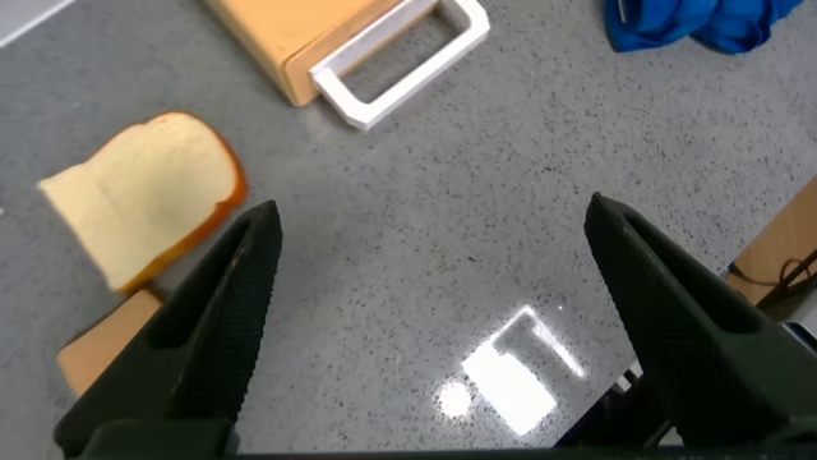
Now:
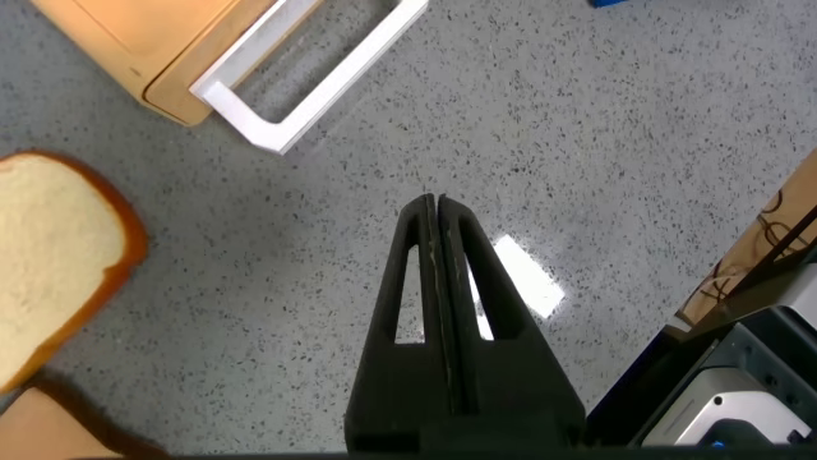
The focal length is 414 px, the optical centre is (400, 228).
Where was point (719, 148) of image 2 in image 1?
[724, 171]
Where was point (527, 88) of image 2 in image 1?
[561, 107]
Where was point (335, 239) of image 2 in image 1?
[396, 207]
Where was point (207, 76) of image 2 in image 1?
[324, 62]
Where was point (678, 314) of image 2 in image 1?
hidden
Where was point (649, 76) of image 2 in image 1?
[662, 107]
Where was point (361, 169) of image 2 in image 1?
[423, 154]
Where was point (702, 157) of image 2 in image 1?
[709, 176]
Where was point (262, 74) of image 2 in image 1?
[355, 77]
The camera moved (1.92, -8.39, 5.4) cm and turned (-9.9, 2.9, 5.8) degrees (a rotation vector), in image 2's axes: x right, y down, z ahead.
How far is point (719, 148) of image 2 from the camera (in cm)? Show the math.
Match in image 1: (724, 171)
Lens distortion: small
Without the rotation = (724, 171) rotated by (9.9, -2.9, -5.8) degrees = (694, 67)
Shift in y = 67 - 148 = -81 px
Pixels from centre = 67 - 228 = -161 px
Depth = (focal length * move down - pixels from centre * move ahead) / shift = (414 * (-8.39) - (-161) * 5.4) / (-81) = (-3473.46 - (-869.4)) / (-81) = -2604.06 / (-81) = 32.1 cm
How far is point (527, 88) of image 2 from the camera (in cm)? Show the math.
Match in image 1: (561, 107)
Lens distortion: small
Without the rotation = (561, 107) rotated by (9.9, -2.9, -5.8) degrees = (531, 12)
Shift in y = 12 - 88 = -76 px
Pixels from centre = 12 - 228 = -216 px
Depth = (focal length * move down - pixels from centre * move ahead) / shift = (414 * (-8.39) - (-216) * 5.4) / (-76) = (-3473.46 - (-1166.4)) / (-76) = -2307.06 / (-76) = 30.4 cm
